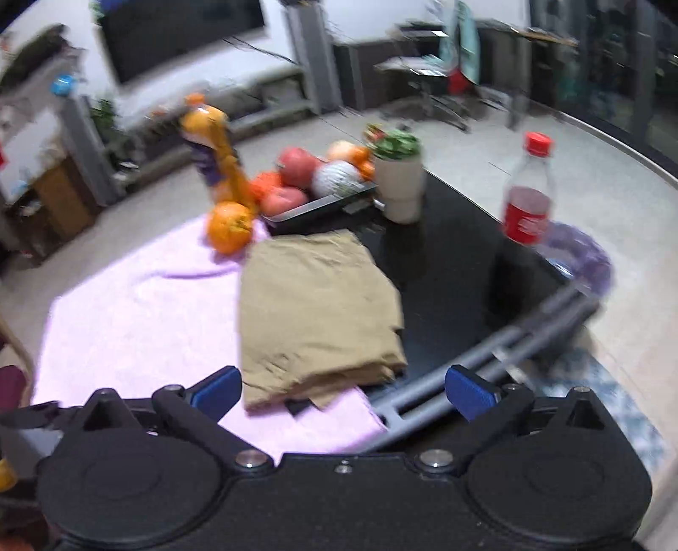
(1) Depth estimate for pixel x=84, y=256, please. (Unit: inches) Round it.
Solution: 63 in
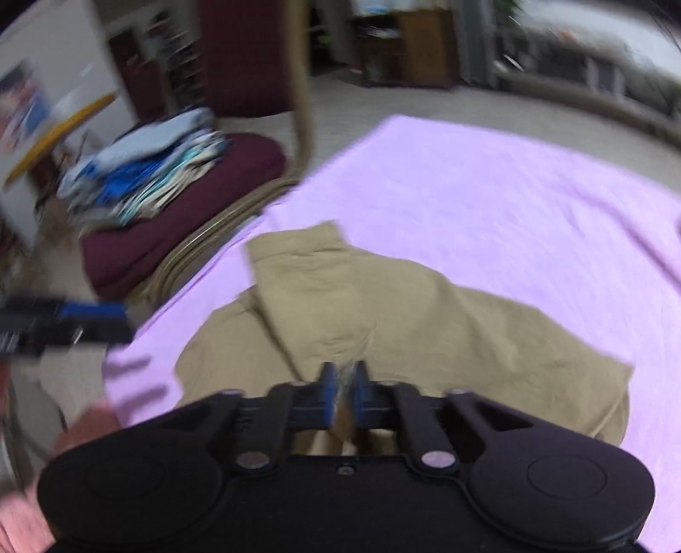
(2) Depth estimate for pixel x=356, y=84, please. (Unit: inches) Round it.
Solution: 90 in
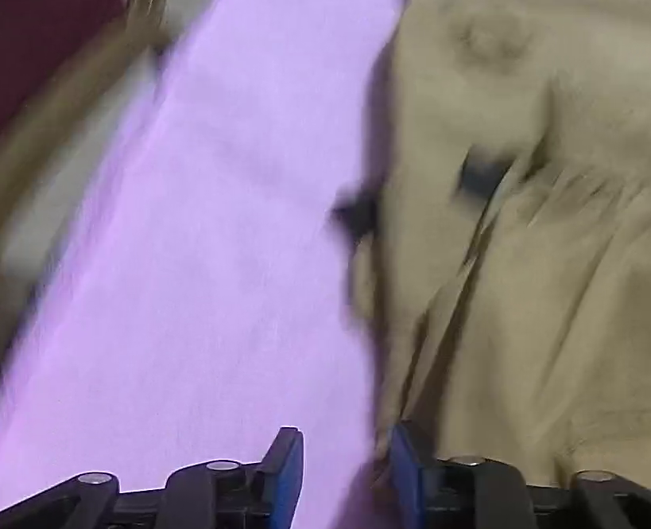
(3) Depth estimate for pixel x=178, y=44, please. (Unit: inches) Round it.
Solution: 14 in
